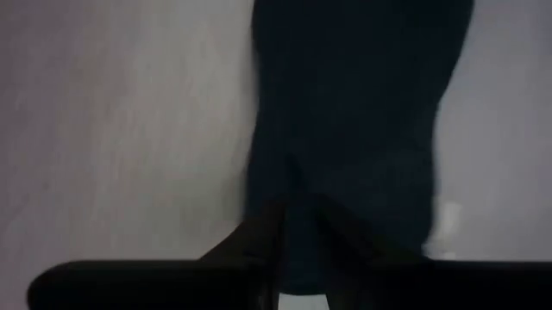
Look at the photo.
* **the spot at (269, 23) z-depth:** 22.4 centimetres
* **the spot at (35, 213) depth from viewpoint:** 19.2 centimetres
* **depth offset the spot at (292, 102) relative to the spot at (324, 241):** 13.0 centimetres
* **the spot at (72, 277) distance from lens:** 3.5 centimetres
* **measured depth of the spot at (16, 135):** 19.7 centimetres
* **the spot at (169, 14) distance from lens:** 22.0 centimetres
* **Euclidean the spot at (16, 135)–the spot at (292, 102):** 20.0 centimetres
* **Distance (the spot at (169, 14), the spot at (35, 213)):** 17.6 centimetres
